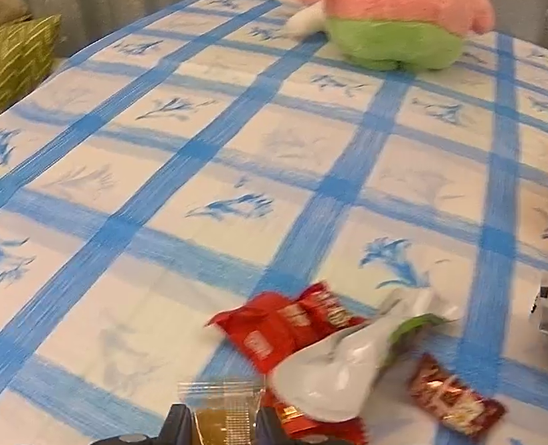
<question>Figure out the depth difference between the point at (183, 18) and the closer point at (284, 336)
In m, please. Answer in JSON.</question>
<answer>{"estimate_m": 0.416}</answer>
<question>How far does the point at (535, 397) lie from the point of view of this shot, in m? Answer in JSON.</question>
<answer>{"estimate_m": 0.233}</answer>
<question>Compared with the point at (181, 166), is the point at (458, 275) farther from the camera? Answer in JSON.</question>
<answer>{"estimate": false}</answer>
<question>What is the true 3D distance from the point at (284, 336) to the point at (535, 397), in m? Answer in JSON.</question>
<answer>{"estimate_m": 0.143}</answer>
